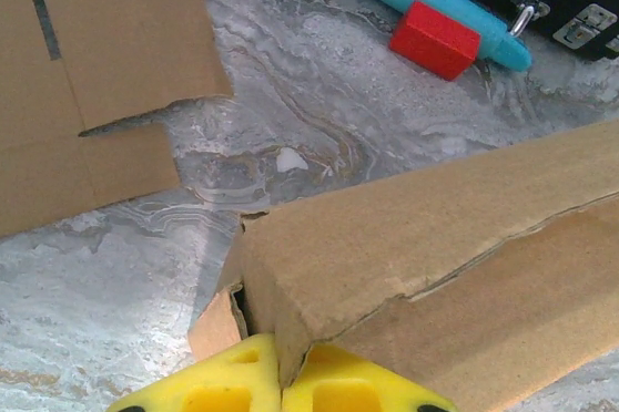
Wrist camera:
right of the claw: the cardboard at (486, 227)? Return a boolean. true
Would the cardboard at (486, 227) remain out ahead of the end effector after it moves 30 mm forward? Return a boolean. false
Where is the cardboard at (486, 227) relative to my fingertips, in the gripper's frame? right: 48 mm / up: 22 mm / forward: 19 mm
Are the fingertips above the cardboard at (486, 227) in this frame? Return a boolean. false
